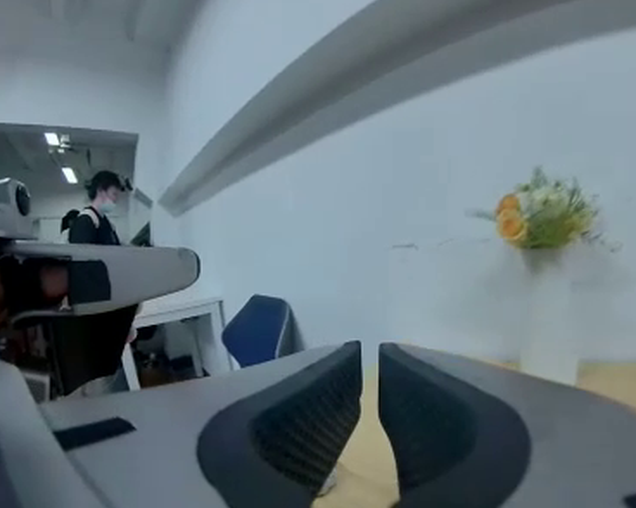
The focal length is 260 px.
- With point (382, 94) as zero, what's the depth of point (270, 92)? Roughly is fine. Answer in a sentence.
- In this image, point (270, 92) is behind point (382, 94) by roughly 7 inches.
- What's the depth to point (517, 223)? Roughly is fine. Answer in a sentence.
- The distance from the camera to point (517, 223) is 12 inches.
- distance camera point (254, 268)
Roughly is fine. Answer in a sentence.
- Point (254, 268) appears at a camera distance of 50 inches.
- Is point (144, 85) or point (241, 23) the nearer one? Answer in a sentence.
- Of point (144, 85) and point (241, 23), the lower depth value goes to point (241, 23).
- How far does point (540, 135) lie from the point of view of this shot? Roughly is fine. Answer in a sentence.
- Along the camera's viewing axis, point (540, 135) is 14 inches out.
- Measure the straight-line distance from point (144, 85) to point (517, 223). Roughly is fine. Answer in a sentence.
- From point (144, 85) to point (517, 223) it is 141 inches.
